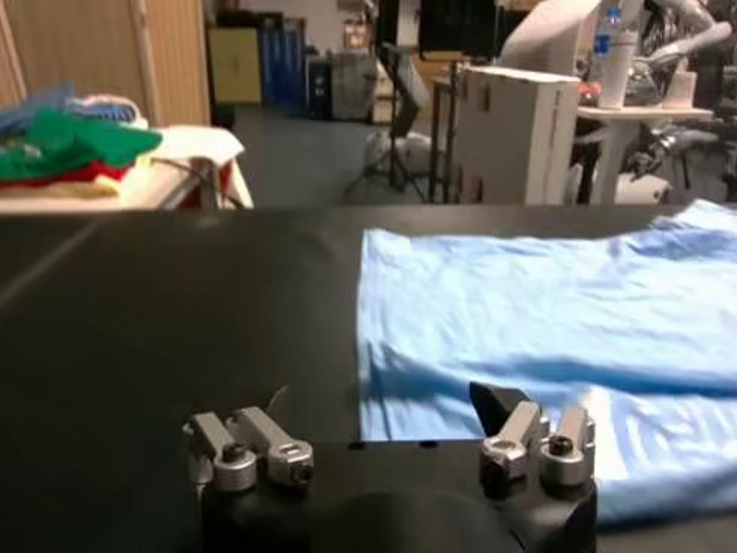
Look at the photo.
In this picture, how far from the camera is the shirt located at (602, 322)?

36.2 cm.

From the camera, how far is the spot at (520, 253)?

46.6 cm.

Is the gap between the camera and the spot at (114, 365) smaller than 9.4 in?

No.

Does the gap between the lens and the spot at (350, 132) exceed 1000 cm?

No.

